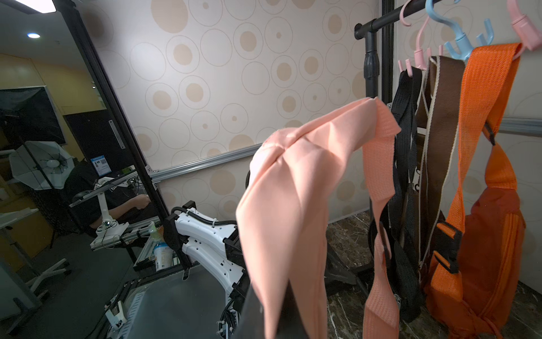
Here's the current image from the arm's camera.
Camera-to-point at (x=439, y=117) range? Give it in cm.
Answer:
30.0 cm
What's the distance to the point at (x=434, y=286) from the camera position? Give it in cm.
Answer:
31.0 cm
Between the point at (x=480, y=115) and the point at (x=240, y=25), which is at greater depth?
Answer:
the point at (x=240, y=25)
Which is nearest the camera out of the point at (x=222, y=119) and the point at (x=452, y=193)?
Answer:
the point at (x=452, y=193)
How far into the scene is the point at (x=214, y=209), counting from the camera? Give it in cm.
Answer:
80.8 cm
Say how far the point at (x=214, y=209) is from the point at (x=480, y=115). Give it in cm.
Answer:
79.6 cm
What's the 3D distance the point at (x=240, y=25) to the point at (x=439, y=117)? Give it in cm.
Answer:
61.7 cm
